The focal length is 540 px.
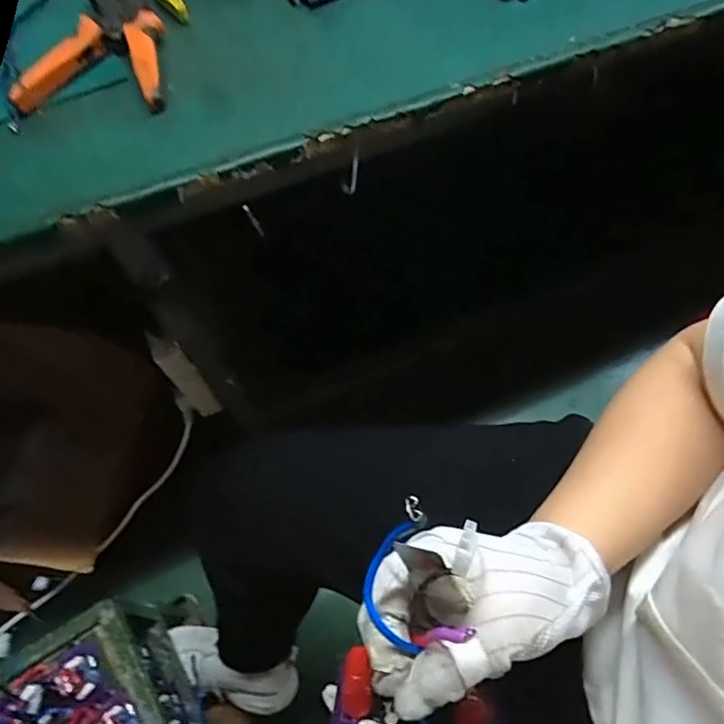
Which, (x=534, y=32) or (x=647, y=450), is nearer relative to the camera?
(x=647, y=450)

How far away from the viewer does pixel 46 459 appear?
1067 mm

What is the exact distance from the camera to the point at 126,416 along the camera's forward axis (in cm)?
112.9

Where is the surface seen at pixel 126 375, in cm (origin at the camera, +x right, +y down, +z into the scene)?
(-45.8, 3.1, 111.0)

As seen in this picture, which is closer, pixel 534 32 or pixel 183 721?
pixel 534 32

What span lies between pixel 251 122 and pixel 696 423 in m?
0.479

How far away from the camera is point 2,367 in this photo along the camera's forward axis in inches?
39.60

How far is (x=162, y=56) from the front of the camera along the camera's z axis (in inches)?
21.53

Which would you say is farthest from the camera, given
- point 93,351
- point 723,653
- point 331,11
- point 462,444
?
point 93,351

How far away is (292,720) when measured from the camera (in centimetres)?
82.3

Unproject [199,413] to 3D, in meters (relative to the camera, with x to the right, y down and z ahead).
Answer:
(-0.232, 0.078, 0.806)

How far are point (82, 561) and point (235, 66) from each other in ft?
2.424

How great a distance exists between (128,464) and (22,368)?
0.268 meters

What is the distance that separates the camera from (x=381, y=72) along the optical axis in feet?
2.026

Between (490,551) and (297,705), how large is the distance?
0.763 m

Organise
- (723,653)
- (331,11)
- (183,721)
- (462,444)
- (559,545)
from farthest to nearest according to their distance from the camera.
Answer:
1. (183,721)
2. (331,11)
3. (462,444)
4. (559,545)
5. (723,653)

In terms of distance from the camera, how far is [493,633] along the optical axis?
217 mm

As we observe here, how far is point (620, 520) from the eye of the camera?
324 millimetres

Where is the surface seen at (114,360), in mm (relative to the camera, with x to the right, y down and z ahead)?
(-473, 2, 1088)

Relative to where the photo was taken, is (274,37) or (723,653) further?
(274,37)

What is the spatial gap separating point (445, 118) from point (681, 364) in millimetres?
325

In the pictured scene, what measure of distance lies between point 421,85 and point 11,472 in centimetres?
96.5

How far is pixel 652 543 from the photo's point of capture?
31.6 cm
